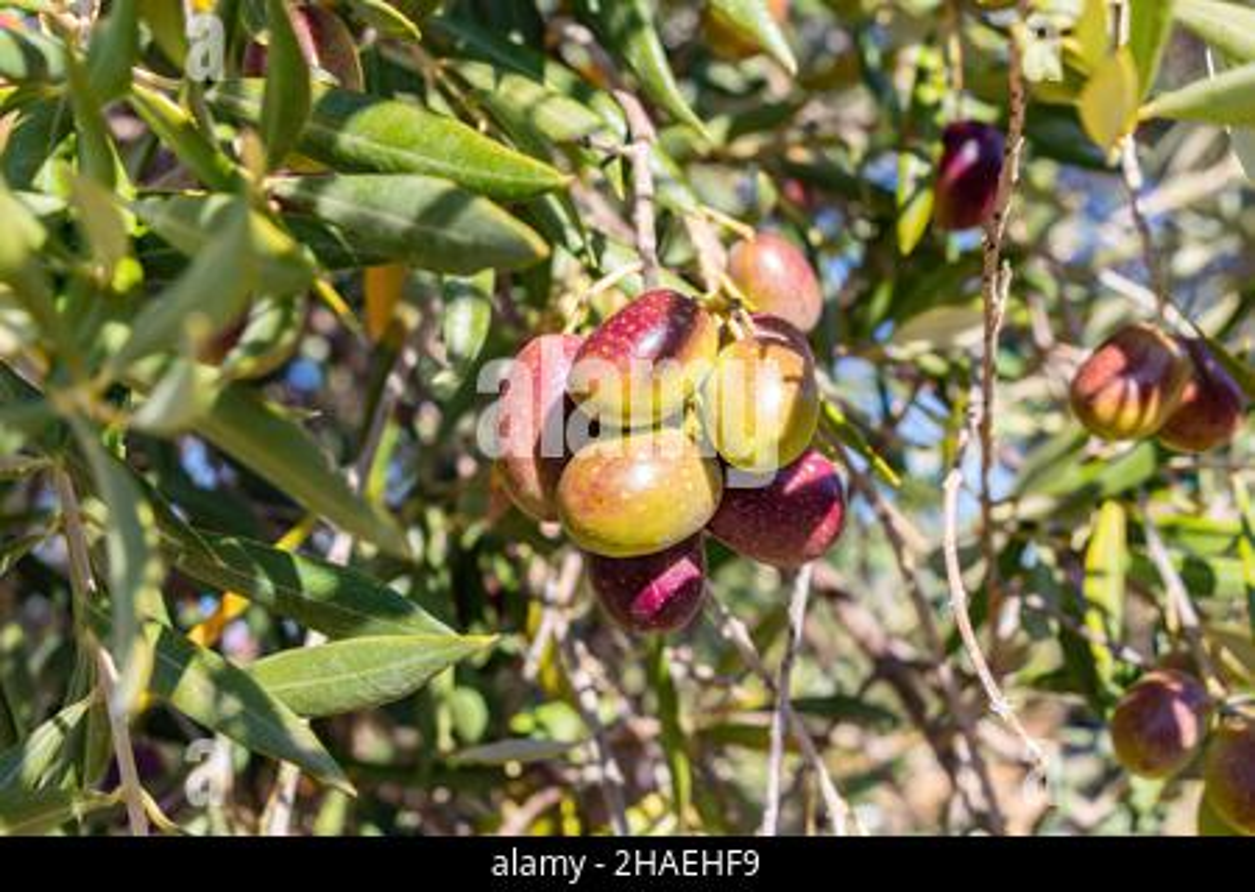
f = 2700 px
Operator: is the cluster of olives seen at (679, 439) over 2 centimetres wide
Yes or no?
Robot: Yes.
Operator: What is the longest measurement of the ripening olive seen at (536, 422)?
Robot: 2.3 centimetres.
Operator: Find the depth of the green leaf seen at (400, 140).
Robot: 33.0 centimetres.
